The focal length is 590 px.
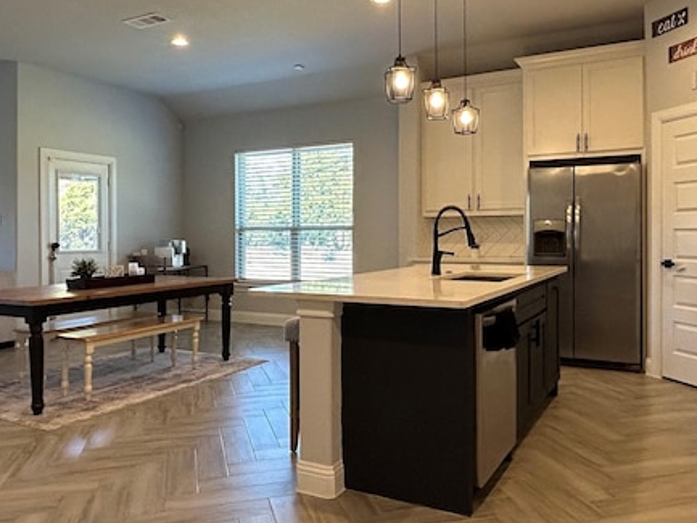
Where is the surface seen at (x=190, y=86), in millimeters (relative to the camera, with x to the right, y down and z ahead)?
(-1963, -2188, 7290)

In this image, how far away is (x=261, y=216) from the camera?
7763mm

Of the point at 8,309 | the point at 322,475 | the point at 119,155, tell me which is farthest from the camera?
the point at 119,155

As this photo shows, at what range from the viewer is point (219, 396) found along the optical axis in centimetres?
419

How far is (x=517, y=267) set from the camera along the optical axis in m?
4.05

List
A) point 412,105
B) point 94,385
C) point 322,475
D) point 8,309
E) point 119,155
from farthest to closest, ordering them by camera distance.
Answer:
point 119,155 → point 412,105 → point 94,385 → point 8,309 → point 322,475

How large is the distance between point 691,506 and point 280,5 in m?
4.25

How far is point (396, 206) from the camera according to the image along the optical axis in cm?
672

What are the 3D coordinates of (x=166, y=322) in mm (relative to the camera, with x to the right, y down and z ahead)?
(-1504, 502, 4921)

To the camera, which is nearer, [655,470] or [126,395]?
[655,470]

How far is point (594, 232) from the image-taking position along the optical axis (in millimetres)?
4889

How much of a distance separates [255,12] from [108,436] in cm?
341

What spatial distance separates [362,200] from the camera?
695cm

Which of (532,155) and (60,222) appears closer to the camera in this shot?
(532,155)

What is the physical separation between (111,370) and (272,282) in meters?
2.96

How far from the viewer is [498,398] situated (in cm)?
266

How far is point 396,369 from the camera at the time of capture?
2.51 m

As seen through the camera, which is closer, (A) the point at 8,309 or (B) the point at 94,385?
(A) the point at 8,309

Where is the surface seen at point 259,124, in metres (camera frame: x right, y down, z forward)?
(-1.16, -1.80, 7.69)

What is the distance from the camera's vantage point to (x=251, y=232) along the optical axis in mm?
7851

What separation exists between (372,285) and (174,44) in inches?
159

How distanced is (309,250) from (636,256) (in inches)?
154

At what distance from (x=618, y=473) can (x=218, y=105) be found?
656 centimetres
